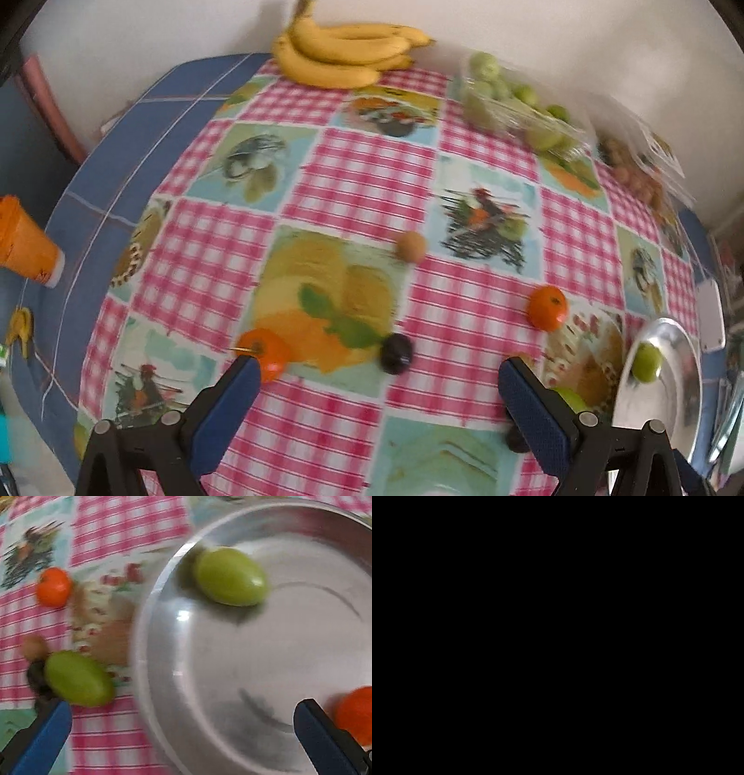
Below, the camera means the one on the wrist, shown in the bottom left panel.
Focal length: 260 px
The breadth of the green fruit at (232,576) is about 2 in.
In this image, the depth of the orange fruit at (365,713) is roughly 5 in.
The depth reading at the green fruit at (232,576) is 7 in.
